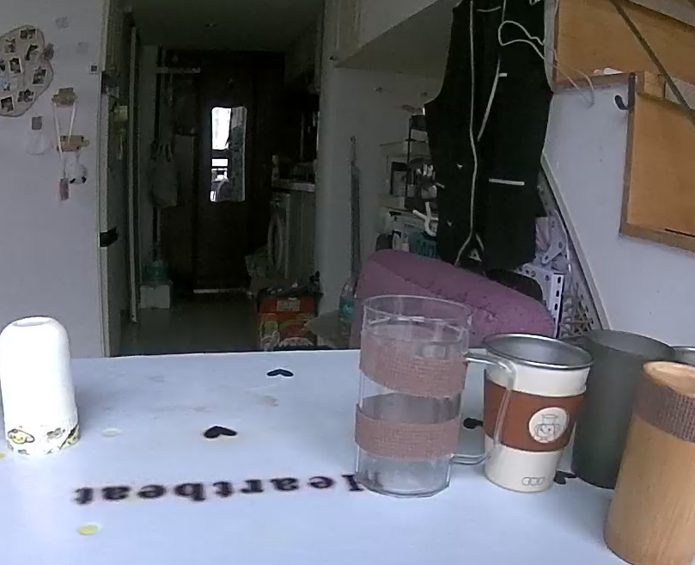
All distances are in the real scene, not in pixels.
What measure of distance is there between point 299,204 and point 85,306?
1458 mm

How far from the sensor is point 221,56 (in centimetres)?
427.0

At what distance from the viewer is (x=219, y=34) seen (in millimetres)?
3894

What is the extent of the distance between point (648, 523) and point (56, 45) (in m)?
2.90

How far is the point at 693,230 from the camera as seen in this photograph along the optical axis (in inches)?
34.59

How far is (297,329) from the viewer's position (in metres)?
2.95

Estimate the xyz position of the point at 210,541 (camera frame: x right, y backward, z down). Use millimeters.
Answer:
(-79, -338, 146)

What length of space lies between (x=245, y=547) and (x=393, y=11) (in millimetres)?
1886

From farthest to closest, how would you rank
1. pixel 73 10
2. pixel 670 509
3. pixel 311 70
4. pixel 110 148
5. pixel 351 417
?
pixel 311 70, pixel 110 148, pixel 73 10, pixel 351 417, pixel 670 509

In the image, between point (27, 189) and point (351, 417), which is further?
point (27, 189)

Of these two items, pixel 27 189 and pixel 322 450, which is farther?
pixel 27 189

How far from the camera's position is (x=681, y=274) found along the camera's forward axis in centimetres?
75.8

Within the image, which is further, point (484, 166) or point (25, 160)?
point (25, 160)

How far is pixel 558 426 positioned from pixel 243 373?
0.34 metres

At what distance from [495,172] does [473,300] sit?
27.5cm

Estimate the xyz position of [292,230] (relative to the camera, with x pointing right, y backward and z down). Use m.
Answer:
(-0.322, -3.808, -0.311)

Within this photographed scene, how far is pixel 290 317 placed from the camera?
298.3 centimetres

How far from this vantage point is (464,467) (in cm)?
45.8

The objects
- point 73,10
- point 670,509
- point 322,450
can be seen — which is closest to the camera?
point 670,509

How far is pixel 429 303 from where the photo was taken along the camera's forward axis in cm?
44.5

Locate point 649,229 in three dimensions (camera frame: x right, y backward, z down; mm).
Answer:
(412, -818, -93)

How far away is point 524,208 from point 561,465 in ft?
2.47

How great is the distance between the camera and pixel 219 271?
447.5cm
